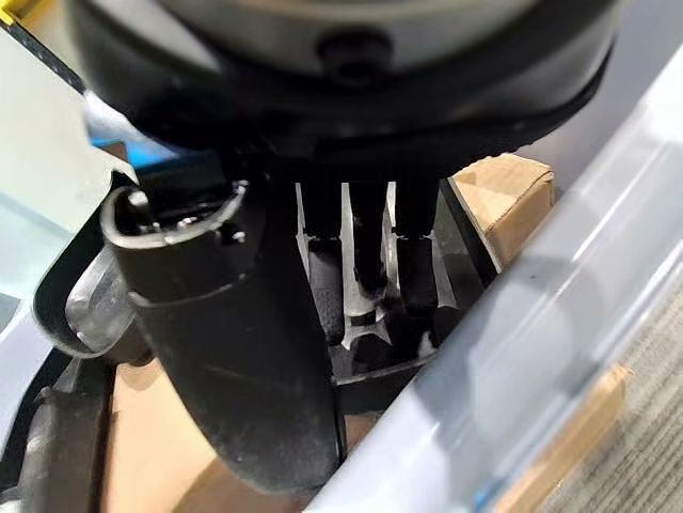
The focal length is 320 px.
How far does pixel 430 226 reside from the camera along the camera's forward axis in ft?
0.35

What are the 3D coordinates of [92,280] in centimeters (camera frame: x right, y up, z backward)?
(-21.9, -1.1, -28.8)

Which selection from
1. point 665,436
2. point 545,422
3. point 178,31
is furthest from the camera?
point 665,436

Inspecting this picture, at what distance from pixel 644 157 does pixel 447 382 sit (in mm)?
81

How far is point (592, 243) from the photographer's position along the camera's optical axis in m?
0.08

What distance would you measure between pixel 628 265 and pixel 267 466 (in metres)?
0.10

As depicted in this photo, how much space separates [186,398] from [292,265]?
1.33 inches

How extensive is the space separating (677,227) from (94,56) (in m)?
0.13

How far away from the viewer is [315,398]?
7.1 centimetres

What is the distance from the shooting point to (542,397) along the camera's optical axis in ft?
0.26

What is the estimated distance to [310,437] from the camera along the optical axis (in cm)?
7.2

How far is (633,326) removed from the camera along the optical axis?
0.260ft

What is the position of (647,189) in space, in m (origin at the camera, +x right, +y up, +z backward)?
(0.081, 0.021, -0.084)

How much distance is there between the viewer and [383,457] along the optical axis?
80 millimetres

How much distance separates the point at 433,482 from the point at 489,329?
3.9cm

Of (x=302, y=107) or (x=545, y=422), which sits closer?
(x=302, y=107)

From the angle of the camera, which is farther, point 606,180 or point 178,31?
point 606,180

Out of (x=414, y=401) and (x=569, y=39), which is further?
(x=414, y=401)

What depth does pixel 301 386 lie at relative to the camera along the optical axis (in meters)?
0.07

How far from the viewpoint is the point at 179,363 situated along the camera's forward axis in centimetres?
6.1

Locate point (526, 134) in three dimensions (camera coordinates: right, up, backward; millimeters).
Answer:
(34, 24, -58)

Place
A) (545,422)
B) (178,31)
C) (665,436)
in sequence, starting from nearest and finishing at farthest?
(178,31)
(545,422)
(665,436)

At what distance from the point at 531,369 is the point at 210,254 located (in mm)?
78
